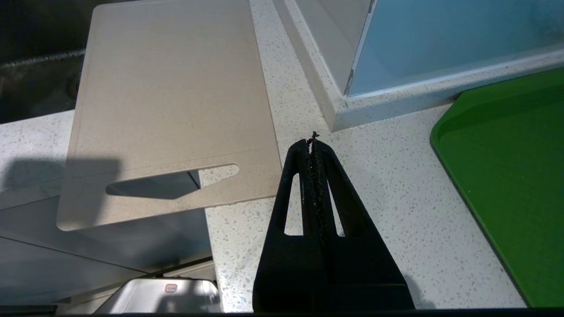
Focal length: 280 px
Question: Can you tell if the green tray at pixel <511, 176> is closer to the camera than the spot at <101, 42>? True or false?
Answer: true

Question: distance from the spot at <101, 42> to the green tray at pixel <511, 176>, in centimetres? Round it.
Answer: Roughly 58 centimetres in a straight line.

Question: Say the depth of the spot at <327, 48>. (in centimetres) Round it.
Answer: About 34 centimetres from the camera.

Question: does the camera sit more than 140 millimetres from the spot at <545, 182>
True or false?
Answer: true

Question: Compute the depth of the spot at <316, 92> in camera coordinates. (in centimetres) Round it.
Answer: Roughly 38 centimetres from the viewpoint.

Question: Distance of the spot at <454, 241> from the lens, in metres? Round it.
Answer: About 0.30 metres from the camera.

